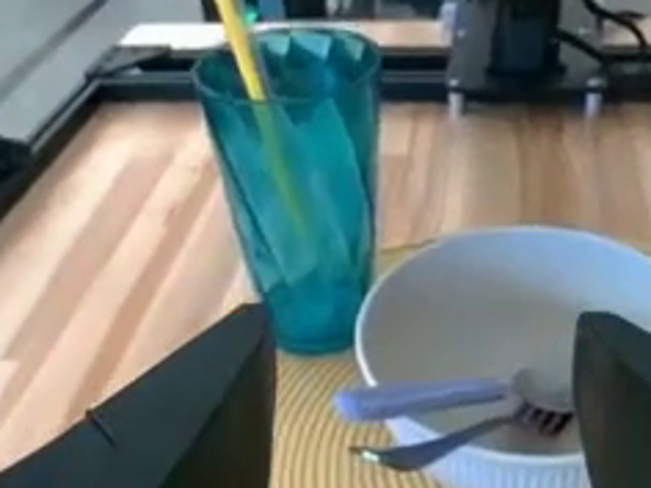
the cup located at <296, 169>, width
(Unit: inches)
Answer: 2.9 in
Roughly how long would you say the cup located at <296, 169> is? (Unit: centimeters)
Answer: 17.7 cm
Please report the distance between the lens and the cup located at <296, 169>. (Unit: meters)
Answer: 0.431 m
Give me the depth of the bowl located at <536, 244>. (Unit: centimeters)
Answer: 45.8 cm
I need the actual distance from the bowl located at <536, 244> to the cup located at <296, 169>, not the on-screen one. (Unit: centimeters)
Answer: 12.9 cm
